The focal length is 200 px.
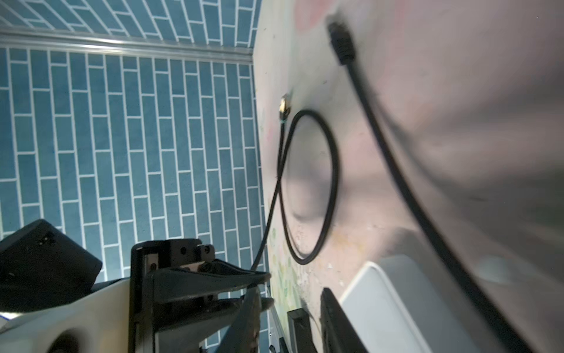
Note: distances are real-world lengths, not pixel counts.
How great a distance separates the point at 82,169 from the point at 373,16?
0.745 metres

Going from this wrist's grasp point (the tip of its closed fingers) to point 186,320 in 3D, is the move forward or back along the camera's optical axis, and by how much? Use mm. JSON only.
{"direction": "forward", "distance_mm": 37}

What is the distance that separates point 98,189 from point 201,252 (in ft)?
1.912

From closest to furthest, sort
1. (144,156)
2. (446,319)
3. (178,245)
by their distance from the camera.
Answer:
1. (446,319)
2. (178,245)
3. (144,156)

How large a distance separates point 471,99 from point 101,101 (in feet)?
2.553

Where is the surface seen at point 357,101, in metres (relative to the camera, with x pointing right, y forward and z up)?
(0.052, 0.145, 0.057)

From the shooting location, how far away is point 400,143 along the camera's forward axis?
11.3 centimetres

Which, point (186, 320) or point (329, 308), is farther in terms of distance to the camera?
point (186, 320)

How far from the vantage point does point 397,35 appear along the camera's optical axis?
10.8 centimetres

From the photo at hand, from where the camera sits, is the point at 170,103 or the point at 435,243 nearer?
the point at 435,243

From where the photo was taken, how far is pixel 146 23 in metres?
0.506

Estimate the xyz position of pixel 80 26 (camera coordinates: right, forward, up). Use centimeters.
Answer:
(-51.5, 49.8, 37.0)

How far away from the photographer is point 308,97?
22.8 cm

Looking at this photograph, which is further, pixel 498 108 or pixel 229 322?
pixel 229 322

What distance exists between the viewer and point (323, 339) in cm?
8.4

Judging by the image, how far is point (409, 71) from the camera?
0.340 ft

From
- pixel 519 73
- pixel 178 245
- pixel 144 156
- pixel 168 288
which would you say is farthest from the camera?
pixel 144 156

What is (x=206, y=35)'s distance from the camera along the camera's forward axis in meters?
0.567

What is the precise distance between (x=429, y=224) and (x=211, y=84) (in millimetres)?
695

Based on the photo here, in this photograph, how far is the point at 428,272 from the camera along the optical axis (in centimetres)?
10.2

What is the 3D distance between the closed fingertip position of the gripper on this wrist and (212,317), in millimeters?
73

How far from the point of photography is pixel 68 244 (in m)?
0.163

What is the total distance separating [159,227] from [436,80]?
692 mm

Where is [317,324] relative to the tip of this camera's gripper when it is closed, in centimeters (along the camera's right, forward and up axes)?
(4.1, 16.3, -11.9)

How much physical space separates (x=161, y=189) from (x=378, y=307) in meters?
0.648

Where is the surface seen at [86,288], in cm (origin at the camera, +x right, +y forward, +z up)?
(-16.4, 16.2, -7.9)

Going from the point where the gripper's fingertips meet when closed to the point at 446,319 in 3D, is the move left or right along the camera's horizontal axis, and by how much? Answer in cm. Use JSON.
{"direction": "right", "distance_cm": 7.3}
